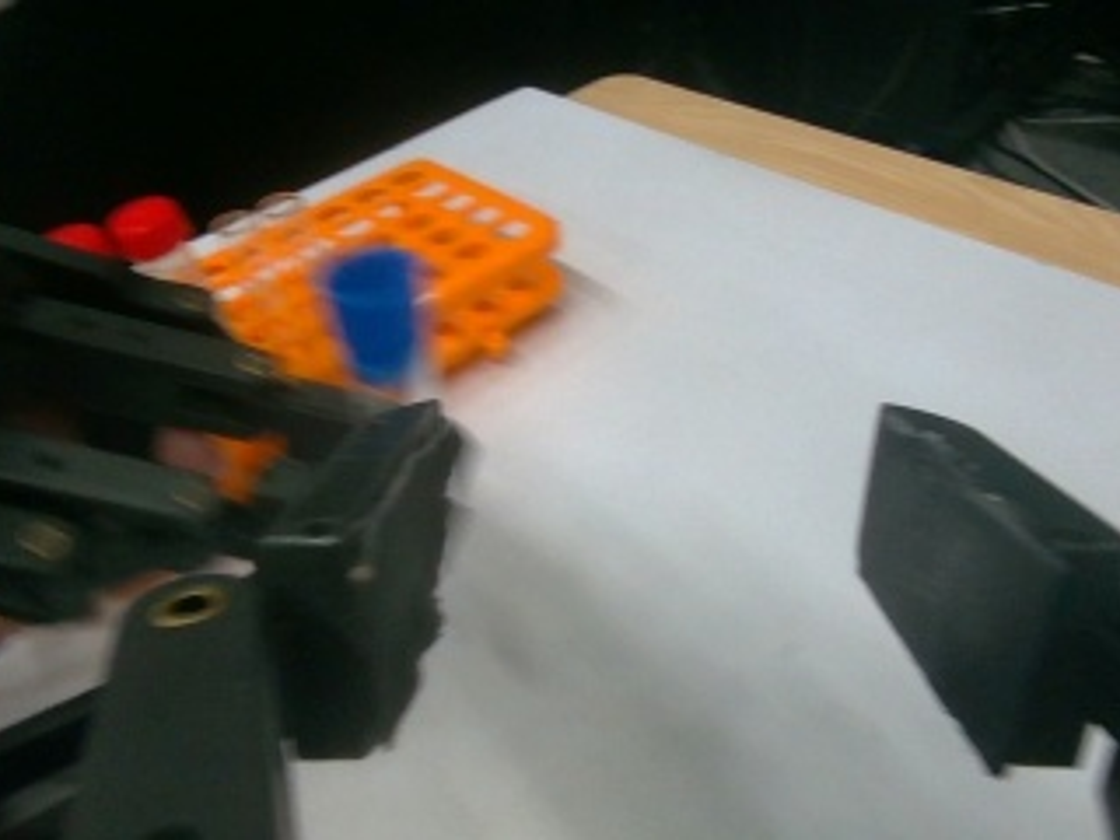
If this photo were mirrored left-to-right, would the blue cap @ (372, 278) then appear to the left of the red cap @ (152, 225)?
Yes
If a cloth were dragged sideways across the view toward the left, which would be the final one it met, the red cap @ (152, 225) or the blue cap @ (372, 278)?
The red cap
